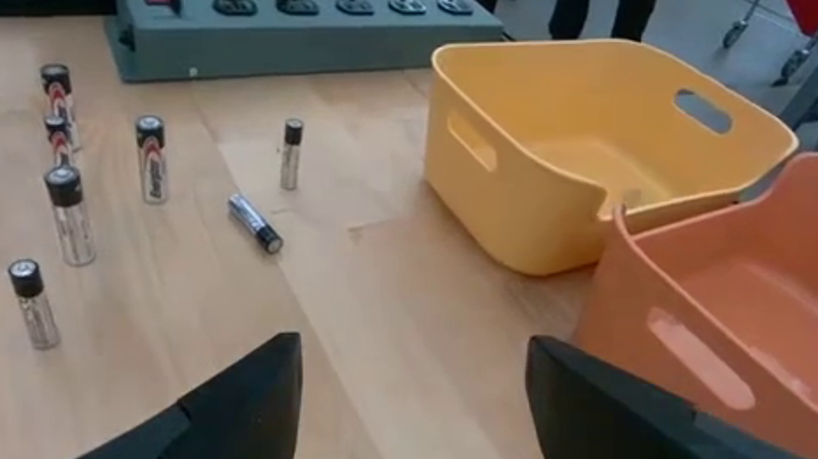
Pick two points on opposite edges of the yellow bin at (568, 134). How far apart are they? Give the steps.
Physical size ≈ 21.6 cm
Edges: (426, 160), (788, 152)
Apparent size = √((788 - 426)² + (160 - 152)²) = 362 px
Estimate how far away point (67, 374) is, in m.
0.227
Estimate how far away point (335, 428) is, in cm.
23.1
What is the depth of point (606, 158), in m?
0.426
